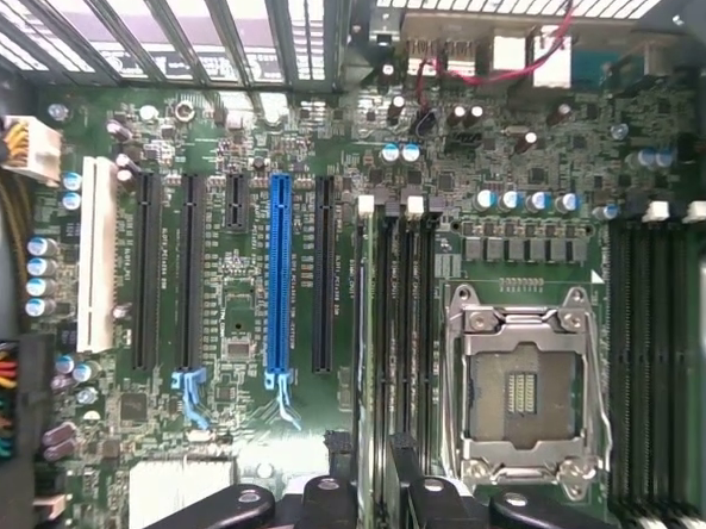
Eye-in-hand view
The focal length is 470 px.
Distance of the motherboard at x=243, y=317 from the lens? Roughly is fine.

about 22cm

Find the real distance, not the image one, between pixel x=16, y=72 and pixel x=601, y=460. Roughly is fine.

about 32cm

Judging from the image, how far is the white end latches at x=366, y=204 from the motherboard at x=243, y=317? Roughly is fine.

about 8cm

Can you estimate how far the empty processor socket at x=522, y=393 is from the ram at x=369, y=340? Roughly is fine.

about 8cm

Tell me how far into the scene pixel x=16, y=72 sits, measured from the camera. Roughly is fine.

about 21cm

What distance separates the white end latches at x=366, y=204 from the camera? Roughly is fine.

about 21cm

